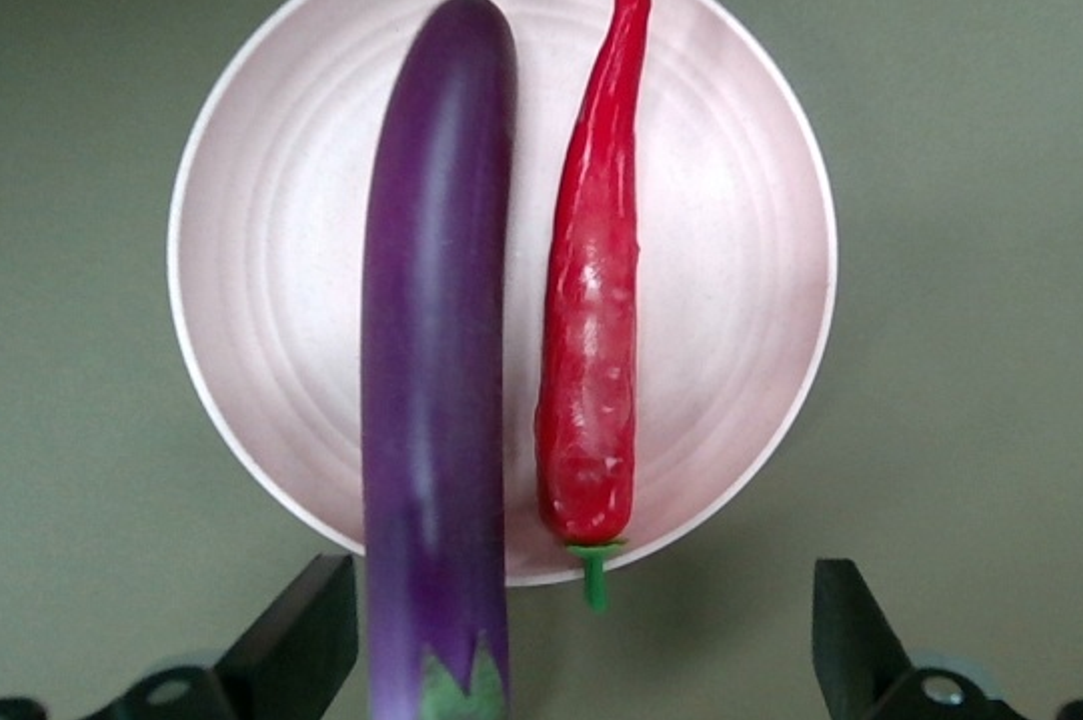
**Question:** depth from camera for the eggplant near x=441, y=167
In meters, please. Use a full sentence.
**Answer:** From the lens, the eggplant near x=441, y=167 is about 0.199 meters away.

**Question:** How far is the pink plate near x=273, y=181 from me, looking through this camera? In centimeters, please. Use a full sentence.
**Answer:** In camera coordinates, the pink plate near x=273, y=181 has a depth of 23.4 centimeters.

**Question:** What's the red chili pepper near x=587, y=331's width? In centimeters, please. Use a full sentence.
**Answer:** To grasp the red chili pepper near x=587, y=331, the gripper must open about 2.6 centimeters.

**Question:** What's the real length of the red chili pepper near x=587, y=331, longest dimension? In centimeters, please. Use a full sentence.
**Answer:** The physical length of the red chili pepper near x=587, y=331 comes to roughly 14.8 centimeters.

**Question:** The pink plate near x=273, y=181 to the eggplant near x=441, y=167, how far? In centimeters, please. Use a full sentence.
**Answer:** The vector from the pink plate near x=273, y=181 to the eggplant near x=441, y=167 has a length of 7.0 centimeters.

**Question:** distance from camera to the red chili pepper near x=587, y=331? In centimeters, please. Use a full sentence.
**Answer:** In this image, the depth of the red chili pepper near x=587, y=331 is roughly 22.7 centimeters.

